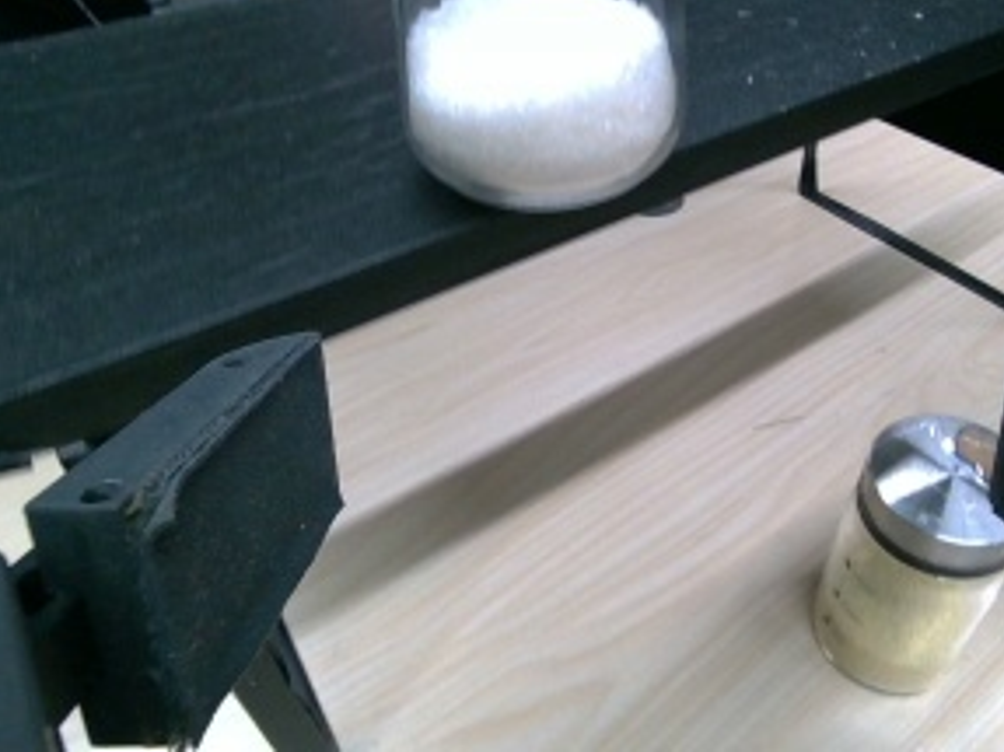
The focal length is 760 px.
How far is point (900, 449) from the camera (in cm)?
26.2
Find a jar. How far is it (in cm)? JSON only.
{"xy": [540, 15], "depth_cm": 14.3}
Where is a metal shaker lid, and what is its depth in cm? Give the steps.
Position in the image: (935, 522)
Edge pixels: (915, 416), (951, 570)
Size in pixels = sqrt((951 - 915)^2 + (570 - 416)^2) = 158 px
True size ≈ 5.3 cm
Distance = focal length * true size / size in pixels = 760 * 5.3 / 158 = 25.5 cm
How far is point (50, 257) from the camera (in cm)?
16.6
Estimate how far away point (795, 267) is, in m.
0.521
